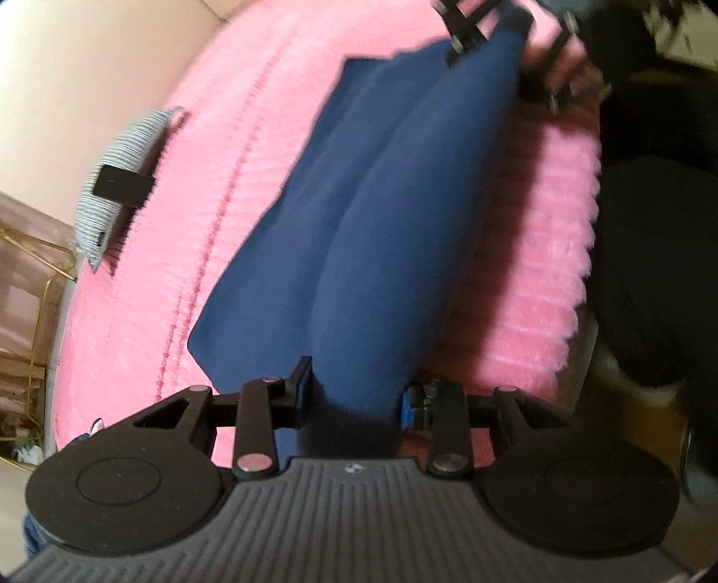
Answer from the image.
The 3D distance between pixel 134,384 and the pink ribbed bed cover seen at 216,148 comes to 0.39 meters.
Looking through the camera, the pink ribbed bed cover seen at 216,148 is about 0.47 meters away.
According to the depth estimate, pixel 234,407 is 0.09 meters from the camera.
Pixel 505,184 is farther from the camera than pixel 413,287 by 0.06 meters.
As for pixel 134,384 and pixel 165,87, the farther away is pixel 165,87.
